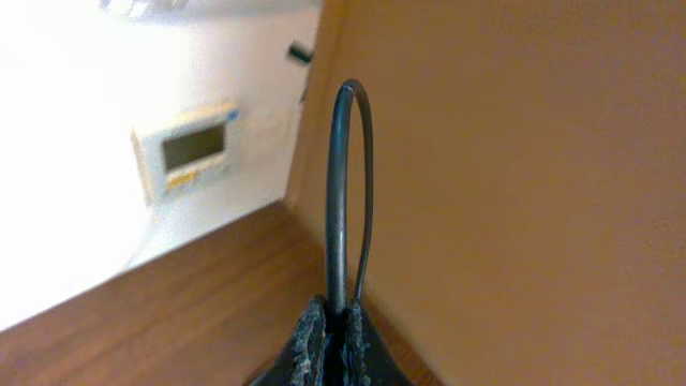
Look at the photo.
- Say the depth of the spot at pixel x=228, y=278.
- 56.1 centimeters
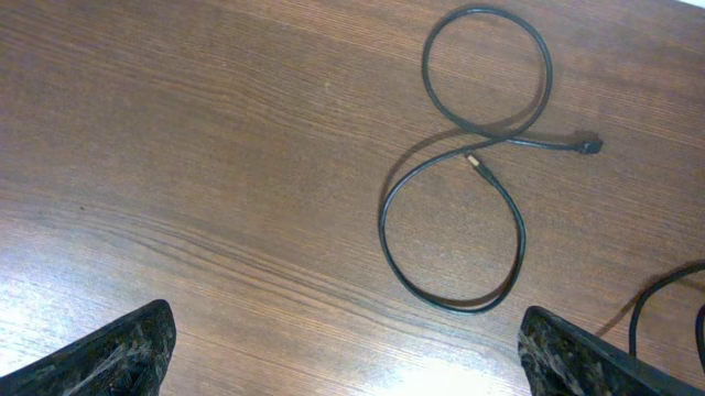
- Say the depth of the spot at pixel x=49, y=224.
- 37.1 centimeters
